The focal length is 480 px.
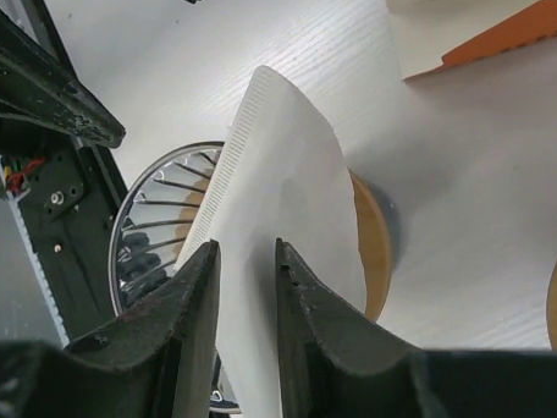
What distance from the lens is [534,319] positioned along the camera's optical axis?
1.061 ft

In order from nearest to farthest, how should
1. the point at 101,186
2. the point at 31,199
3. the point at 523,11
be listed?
the point at 523,11
the point at 101,186
the point at 31,199

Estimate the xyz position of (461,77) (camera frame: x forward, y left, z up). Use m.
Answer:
(0.334, -0.127, 0.092)

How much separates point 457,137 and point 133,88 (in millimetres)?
298

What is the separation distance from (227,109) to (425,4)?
177mm

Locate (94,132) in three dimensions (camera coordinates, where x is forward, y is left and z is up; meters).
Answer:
(0.132, 0.052, 0.021)

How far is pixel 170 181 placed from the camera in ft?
0.69

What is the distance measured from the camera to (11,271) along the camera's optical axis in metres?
0.53

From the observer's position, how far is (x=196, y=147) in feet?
0.65

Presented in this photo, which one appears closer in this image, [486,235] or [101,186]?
[486,235]

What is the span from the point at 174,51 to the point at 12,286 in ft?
1.07

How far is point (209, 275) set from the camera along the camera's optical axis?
0.363 feet

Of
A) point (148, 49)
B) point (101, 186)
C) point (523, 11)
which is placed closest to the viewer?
point (523, 11)

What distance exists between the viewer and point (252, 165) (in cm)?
16.0

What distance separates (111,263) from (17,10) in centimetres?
45.3

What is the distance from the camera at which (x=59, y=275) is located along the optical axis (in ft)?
1.63

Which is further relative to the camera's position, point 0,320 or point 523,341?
point 0,320

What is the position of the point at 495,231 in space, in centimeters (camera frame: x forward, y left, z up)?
(33.1, -14.7, -1.5)

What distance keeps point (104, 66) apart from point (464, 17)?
336 millimetres

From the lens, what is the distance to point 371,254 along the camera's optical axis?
224 millimetres

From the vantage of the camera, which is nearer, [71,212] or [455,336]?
[455,336]

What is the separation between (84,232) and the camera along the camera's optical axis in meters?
0.48

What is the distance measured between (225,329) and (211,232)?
1.27 inches
